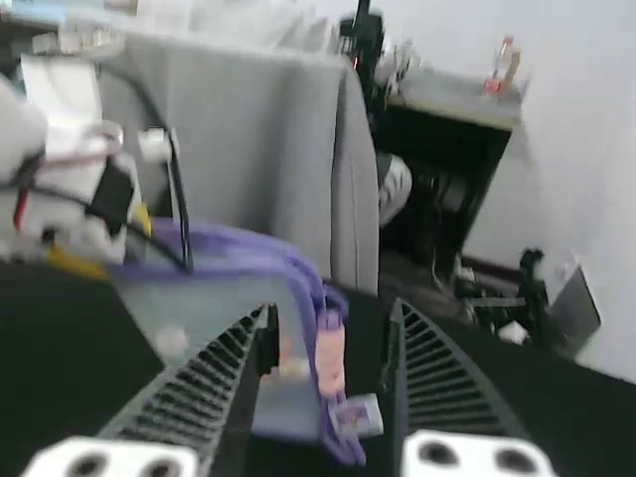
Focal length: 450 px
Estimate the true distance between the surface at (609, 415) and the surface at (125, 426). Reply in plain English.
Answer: The surface at (125, 426) lies at a distance from the surface at (609, 415) of about 481 millimeters.
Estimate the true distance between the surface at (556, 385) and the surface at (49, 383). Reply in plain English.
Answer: The surface at (49, 383) lies at a distance from the surface at (556, 385) of about 466 millimeters.
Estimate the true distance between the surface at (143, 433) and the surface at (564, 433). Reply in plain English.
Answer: The surface at (564, 433) lies at a distance from the surface at (143, 433) of about 430 millimeters.
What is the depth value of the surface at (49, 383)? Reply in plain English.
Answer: By my estimate, the surface at (49, 383) is 378 millimeters from the camera.
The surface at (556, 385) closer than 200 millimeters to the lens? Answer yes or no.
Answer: No
